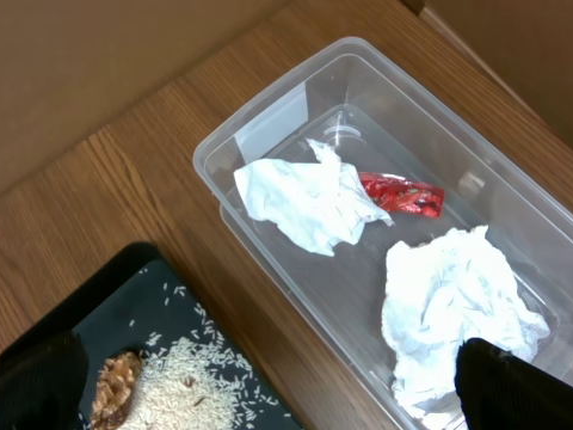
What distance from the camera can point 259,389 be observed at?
0.35 meters

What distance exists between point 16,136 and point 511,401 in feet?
1.52

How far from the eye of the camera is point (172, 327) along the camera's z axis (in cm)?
37.0

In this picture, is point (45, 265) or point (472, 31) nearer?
point (45, 265)

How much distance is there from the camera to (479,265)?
0.35 metres

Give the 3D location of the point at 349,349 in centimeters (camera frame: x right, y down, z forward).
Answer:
(5.7, 12.2, 35.4)

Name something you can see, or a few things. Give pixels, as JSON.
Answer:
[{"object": "clear tub", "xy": [272, 102]}]

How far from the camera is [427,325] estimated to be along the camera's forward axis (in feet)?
1.10

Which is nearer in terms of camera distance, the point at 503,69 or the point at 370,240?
the point at 370,240

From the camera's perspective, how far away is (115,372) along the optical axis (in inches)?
13.60

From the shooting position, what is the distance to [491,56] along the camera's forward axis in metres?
0.46

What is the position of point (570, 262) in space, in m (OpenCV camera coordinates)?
(0.222, 0.037, 0.309)

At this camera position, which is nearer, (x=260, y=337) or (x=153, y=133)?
(x=260, y=337)

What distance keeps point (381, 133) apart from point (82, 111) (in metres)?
0.32

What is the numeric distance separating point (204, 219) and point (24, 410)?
340 millimetres

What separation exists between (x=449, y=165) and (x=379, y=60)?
0.369ft

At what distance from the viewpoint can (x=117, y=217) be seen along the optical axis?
41.5 cm

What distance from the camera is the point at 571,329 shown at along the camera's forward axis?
0.35 m
